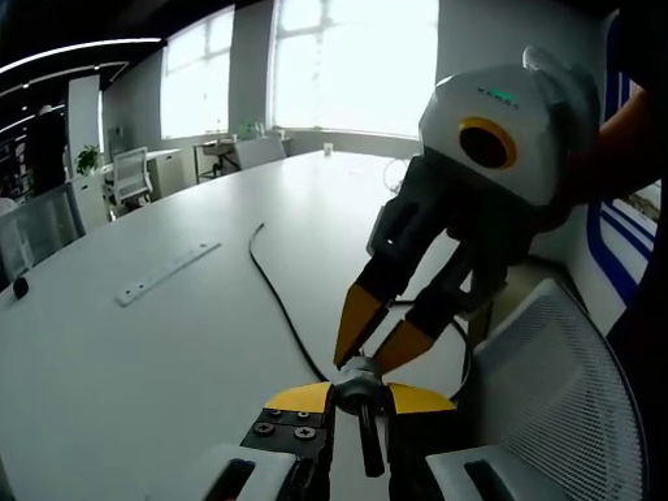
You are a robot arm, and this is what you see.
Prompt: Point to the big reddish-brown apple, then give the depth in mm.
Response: Not in frame.

Prompt: The point at column 436, row 77 is how far from the camera, in mm?
Response: 1905

Prompt: The point at column 532, row 385 is how far from the gland at column 358, row 383, in mm?
Response: 233

